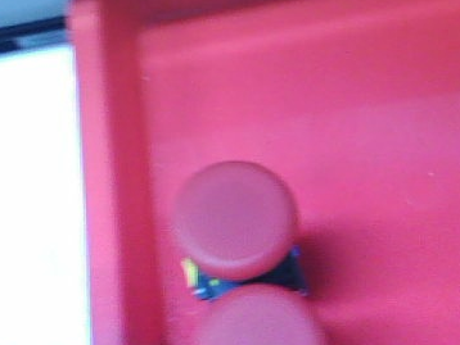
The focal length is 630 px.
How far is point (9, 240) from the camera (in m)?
0.287
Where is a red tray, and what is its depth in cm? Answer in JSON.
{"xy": [428, 109], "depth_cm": 26.9}
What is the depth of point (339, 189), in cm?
26.5
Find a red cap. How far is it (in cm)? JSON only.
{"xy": [234, 217], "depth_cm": 18.5}
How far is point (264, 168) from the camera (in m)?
0.188
